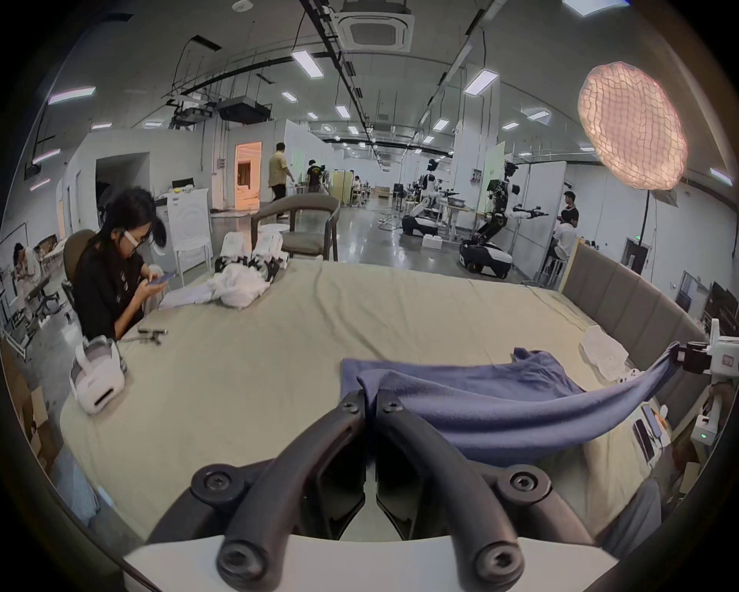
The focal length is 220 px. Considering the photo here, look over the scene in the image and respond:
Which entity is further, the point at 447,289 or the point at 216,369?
the point at 447,289

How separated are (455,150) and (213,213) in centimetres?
720.2

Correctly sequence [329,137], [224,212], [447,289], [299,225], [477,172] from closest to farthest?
[447,289] < [299,225] < [477,172] < [224,212] < [329,137]

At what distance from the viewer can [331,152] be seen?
669.8cm

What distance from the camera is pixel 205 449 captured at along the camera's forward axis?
0.779 ft

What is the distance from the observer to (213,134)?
14.185ft

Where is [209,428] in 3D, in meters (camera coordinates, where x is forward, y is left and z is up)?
(0.276, 0.289, -0.237)

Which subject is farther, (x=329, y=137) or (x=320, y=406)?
(x=329, y=137)

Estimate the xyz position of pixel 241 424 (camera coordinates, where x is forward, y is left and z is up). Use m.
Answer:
(0.304, 0.230, -0.230)

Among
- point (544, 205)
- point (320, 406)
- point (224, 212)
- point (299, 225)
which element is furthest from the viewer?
point (224, 212)

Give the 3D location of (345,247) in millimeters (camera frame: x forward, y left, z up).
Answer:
(3124, 356, 717)

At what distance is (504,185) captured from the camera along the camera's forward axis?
2.096 m

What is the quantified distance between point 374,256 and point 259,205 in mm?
5365

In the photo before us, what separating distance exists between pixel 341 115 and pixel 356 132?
84.9 centimetres

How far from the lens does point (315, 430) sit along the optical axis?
0.232 ft

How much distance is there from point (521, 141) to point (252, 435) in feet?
29.205

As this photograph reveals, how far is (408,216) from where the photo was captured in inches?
155.14

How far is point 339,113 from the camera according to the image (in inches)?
214.28

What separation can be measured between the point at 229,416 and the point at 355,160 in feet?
25.977

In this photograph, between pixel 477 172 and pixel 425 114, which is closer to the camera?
pixel 477 172

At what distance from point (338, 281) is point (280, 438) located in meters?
0.633

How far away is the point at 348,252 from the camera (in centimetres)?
291.9

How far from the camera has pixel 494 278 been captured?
2.521 meters
